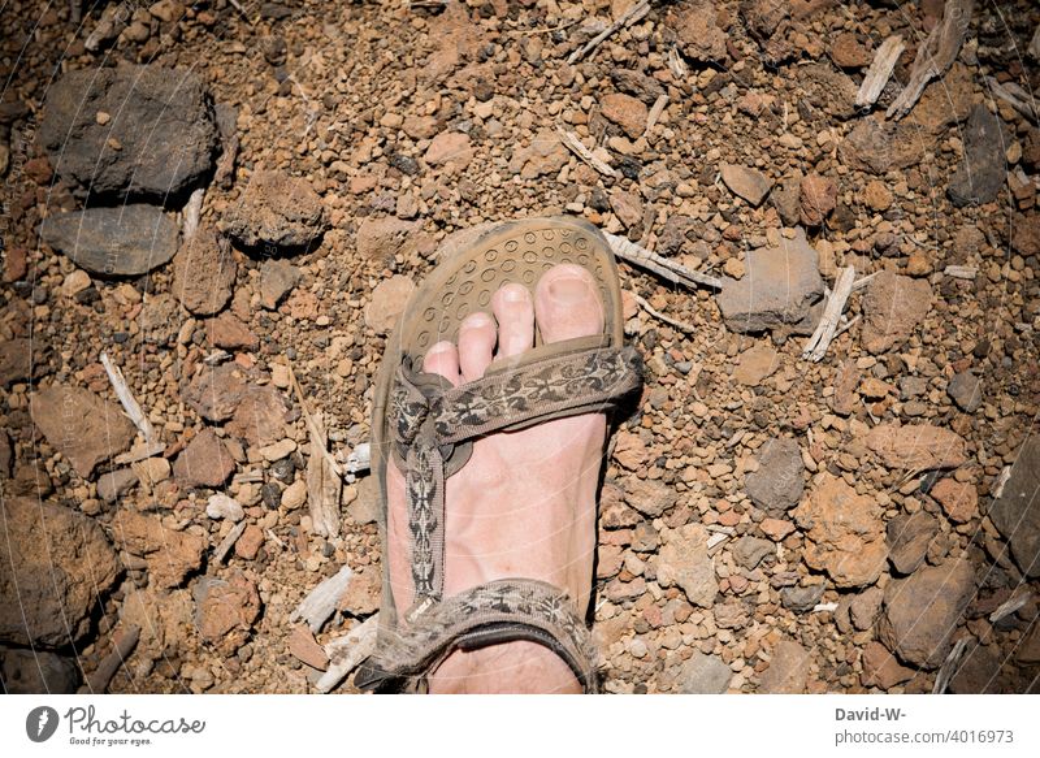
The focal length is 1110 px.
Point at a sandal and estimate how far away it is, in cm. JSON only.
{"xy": [476, 414], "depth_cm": 50.8}
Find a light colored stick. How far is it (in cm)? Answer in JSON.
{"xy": [323, 485], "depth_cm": 53.3}
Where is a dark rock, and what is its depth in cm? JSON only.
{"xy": [133, 125], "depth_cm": 51.7}
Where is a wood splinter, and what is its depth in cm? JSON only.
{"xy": [879, 72], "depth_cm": 52.3}
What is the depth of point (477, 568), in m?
0.511
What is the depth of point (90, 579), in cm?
52.3
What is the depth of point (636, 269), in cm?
52.7
